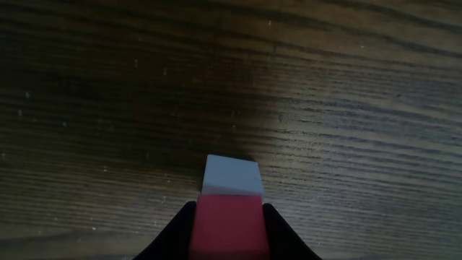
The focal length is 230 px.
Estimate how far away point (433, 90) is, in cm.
10.8
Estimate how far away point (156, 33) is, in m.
0.10
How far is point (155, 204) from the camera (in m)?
0.13
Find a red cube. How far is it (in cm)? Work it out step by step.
Position in the image: (228, 235)
Edge pixels: (193, 227), (264, 227)
Apparent size = 264 − 193 = 71 px
Actual size ≈ 2.3 cm
Distance from the camera = focal length × actual size ÷ apparent size = 230 × 2.3 ÷ 71 = 7.5 cm
